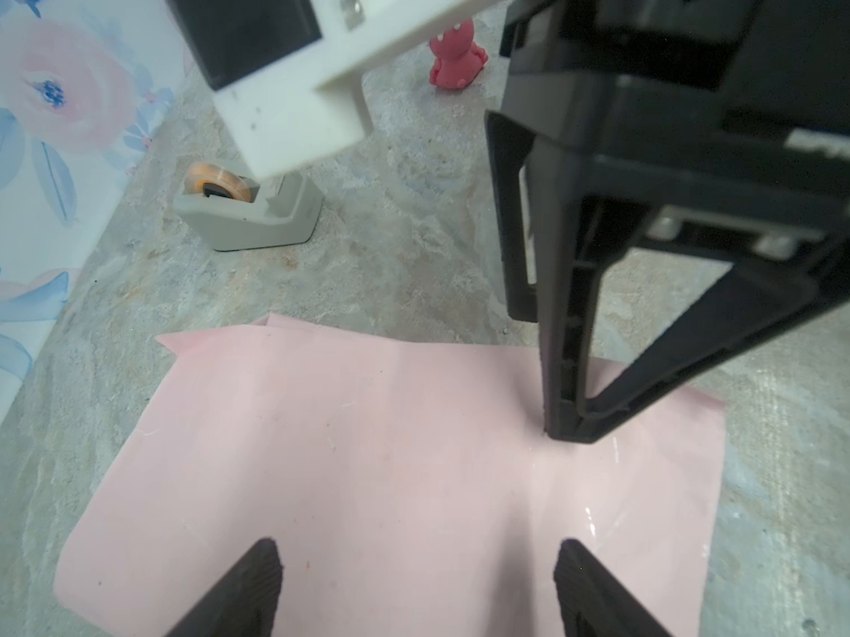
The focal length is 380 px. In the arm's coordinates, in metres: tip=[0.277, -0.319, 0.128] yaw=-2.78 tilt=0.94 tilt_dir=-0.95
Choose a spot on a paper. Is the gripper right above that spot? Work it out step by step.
Paper: at (357, 447)
Going straight down, the gripper lands at: (462, 544)
Offset right in the picture ≈ -0.042 m
Offset up in the picture ≈ 0.032 m
Picture right, in the arm's axes = (cos(yaw), sin(yaw)) = (cos(-2.78), sin(-2.78)) = (-0.935, -0.354)
Picture up, in the arm's axes = (-sin(yaw), cos(yaw)) = (0.354, -0.935)
Move = offset right · picture right + offset up · picture up = -0.042 · (-0.935, -0.354) + 0.032 · (0.354, -0.935) = (0.051, -0.015) m
Target = tip + move = (0.277, -0.319) + (0.051, -0.015) = (0.328, -0.334) m
Distance to move = √(0.051² + (-0.015)²) = 0.053 m
Lined up (within 0.02 m)? 0.053 ≥ 0.02, so no
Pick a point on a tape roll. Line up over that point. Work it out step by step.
Tape roll: at (203, 174)
Going straight down, the gripper lands at: (462, 544)
Offset right in the picture ≈ -0.204 m
Offset up in the picture ≈ 0.245 m
Picture right, in the arm's axes = (cos(yaw), sin(yaw)) = (cos(-2.78), sin(-2.78)) = (-0.935, -0.354)
Picture up, in the arm's axes = (-sin(yaw), cos(yaw)) = (0.354, -0.935)
Move = offset right · picture right + offset up · picture up = -0.204 · (-0.935, -0.354) + 0.245 · (0.354, -0.935) = (0.277, -0.157) m
Target = tip + move = (0.277, -0.319) + (0.277, -0.157) = (0.554, -0.476) m
Distance to move = √(0.277² + (-0.157)²) = 0.318 m
Lined up before moving (within 0.02 m)? 0.318 ≥ 0.02, so no
